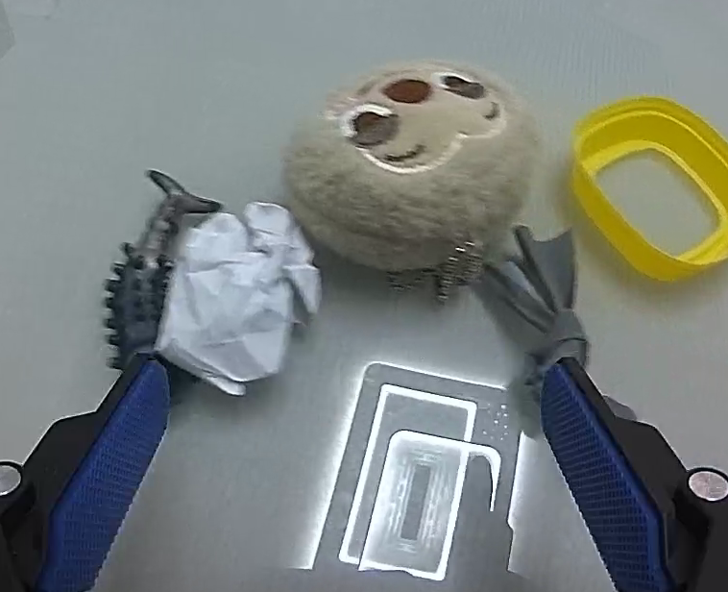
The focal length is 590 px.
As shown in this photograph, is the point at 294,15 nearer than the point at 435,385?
No

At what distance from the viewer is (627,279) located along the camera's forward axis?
178 millimetres

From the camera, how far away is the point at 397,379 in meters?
0.16

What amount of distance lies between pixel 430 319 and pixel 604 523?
0.294ft

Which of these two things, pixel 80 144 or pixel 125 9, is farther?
pixel 125 9

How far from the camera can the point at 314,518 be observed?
13.8cm

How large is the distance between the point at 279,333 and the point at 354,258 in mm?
32

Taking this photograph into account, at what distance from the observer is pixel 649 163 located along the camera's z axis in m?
0.20

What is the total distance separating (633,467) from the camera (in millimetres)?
83

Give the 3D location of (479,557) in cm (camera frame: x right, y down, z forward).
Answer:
(2.8, 6.6, 13.5)

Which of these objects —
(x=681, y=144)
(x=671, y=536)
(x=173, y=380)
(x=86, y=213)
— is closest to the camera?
(x=671, y=536)

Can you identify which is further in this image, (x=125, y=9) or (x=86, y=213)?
(x=125, y=9)

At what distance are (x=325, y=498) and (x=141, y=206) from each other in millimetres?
110

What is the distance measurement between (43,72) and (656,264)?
9.93 inches

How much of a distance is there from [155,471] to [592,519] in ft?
0.34

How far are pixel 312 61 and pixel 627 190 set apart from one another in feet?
0.43

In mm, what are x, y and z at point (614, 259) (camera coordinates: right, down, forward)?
(82, -10, 181)

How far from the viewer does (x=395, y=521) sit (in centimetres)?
13.9

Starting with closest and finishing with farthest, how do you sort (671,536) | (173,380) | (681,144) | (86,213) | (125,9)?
(671,536), (173,380), (86,213), (681,144), (125,9)

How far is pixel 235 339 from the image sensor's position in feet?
0.45

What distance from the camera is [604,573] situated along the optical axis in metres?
0.13

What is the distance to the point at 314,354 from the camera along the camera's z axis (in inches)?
6.33

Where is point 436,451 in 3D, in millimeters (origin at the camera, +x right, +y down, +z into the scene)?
(19, 41, 149)
